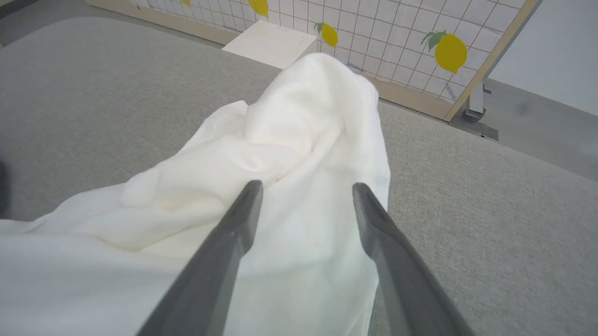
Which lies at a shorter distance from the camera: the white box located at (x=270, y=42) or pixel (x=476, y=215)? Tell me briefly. Closer: pixel (x=476, y=215)
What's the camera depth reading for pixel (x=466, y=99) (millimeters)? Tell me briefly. I'd estimate 593 mm.
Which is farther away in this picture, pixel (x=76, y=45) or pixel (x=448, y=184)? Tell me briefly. Pixel (x=76, y=45) lies farther out.
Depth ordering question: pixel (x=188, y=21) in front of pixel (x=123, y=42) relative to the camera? no
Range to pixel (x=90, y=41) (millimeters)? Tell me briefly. 313 mm, roughly.
